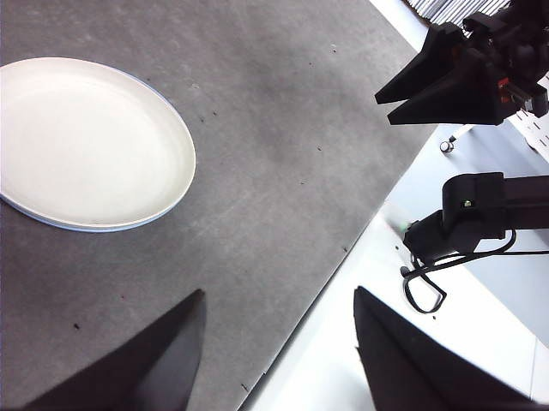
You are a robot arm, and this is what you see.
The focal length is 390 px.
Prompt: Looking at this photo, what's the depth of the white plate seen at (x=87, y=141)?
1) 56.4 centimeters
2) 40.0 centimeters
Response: 2

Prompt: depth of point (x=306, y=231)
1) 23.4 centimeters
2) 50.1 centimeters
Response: 2

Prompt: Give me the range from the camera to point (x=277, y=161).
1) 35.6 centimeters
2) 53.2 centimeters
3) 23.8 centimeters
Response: 2

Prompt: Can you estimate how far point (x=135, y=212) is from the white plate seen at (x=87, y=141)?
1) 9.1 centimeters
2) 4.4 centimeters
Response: 1

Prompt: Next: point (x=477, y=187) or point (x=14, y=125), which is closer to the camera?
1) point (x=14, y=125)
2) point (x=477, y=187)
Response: 1

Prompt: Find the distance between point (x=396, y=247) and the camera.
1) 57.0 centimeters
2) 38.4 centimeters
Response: 1

